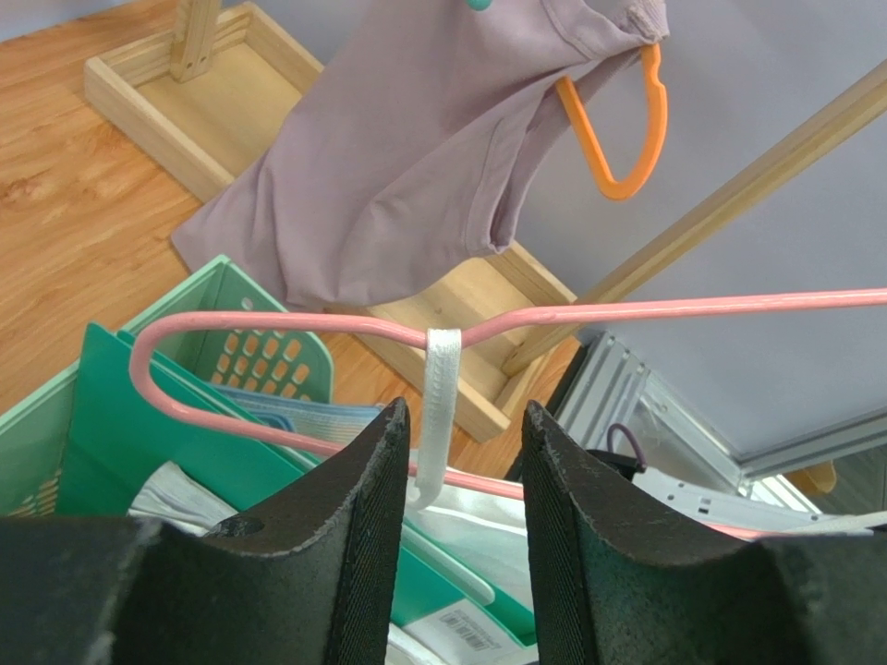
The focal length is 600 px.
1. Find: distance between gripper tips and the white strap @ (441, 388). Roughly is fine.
About 0.01 m
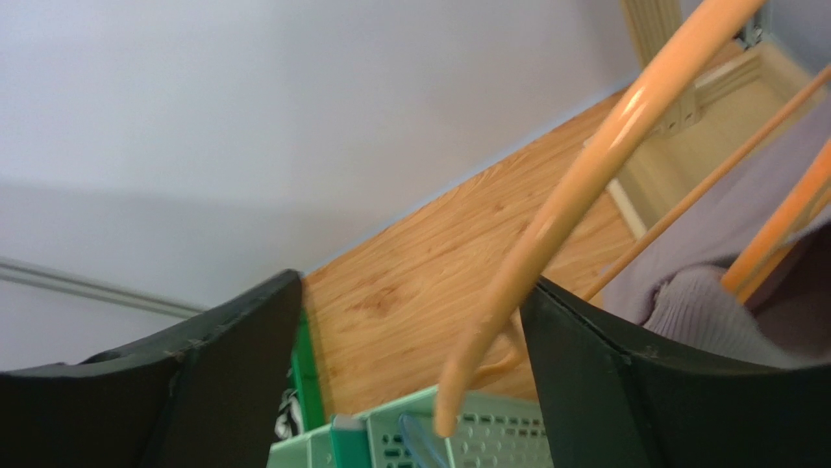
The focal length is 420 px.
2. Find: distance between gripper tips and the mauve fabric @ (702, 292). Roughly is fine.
About 0.10 m
